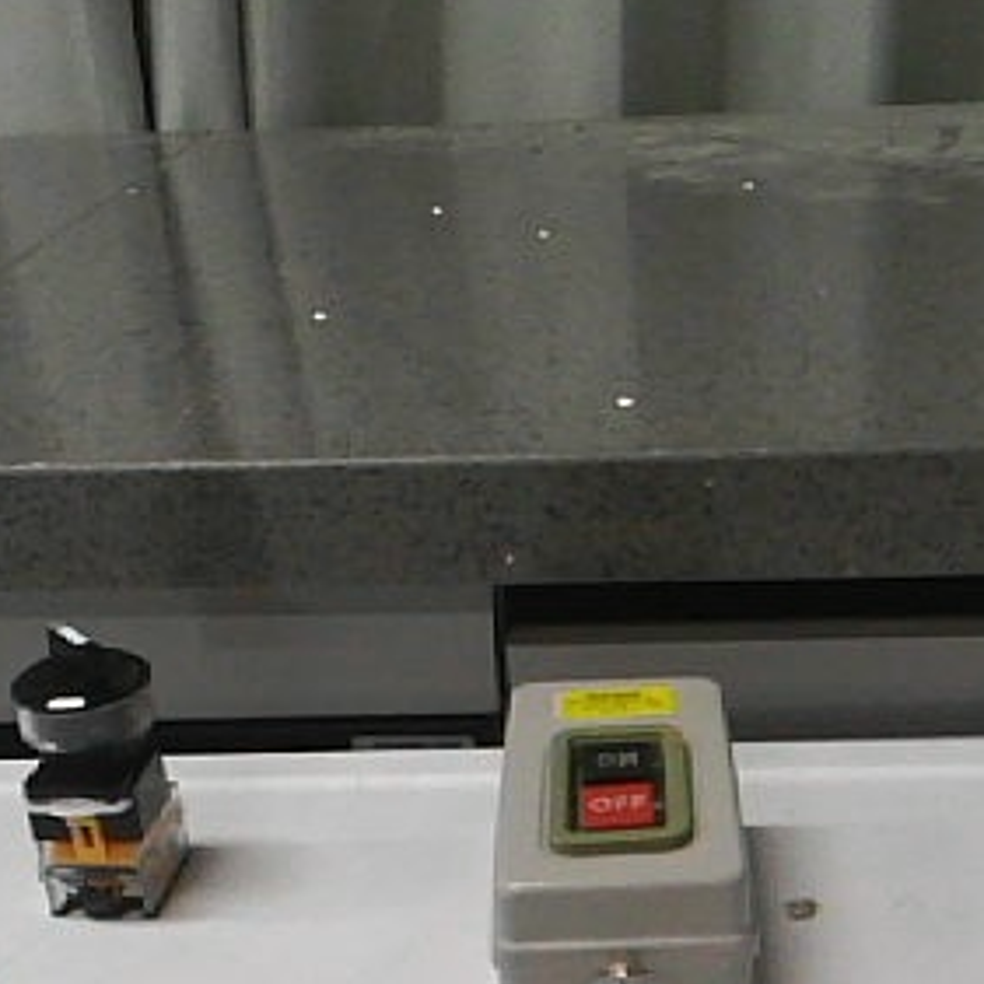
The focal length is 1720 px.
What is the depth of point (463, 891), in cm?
46.6
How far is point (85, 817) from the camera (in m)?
0.441
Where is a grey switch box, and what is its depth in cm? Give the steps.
Position in the image: (621, 852)
Endpoints: (494, 872), (746, 861)
Apparent span = √((746 − 494)² + (872 − 861)²) = 252 px
True span ≈ 5.6 cm
Distance = focal length × true span / apparent span = 1720 × 5.6 / 252 = 38.2 cm
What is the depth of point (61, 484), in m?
0.491
